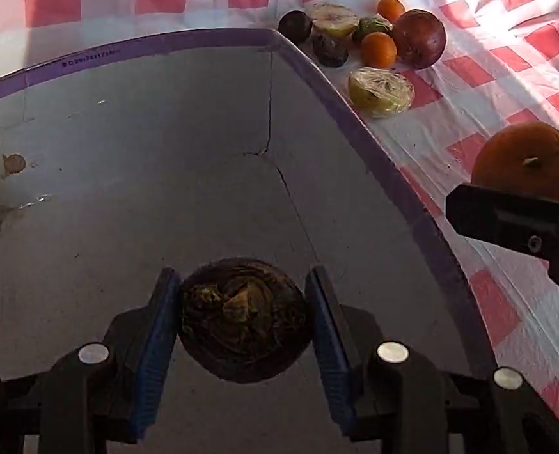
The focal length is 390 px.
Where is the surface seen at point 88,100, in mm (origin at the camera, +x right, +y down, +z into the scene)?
(-128, -84, 233)

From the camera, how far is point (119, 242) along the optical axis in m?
0.271

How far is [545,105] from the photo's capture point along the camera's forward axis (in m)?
0.409

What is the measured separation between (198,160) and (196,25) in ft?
0.608

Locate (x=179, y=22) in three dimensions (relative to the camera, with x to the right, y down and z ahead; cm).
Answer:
(-10.5, -21.7, 37.2)

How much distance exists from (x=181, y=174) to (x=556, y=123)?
442mm

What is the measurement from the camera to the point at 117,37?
0.340 metres

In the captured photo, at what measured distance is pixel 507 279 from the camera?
0.910 ft

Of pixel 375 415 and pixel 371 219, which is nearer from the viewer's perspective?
pixel 375 415

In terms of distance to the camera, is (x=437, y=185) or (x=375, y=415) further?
(x=437, y=185)

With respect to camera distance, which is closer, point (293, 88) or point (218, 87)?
point (293, 88)

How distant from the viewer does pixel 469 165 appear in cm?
33.8

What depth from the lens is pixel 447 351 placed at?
0.156 meters

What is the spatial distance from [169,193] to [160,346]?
222 millimetres

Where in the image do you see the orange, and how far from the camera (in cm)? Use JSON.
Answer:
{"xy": [526, 162], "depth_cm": 11.4}

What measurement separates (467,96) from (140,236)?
373 millimetres

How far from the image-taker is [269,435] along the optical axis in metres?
0.212

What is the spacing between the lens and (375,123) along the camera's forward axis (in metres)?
0.356
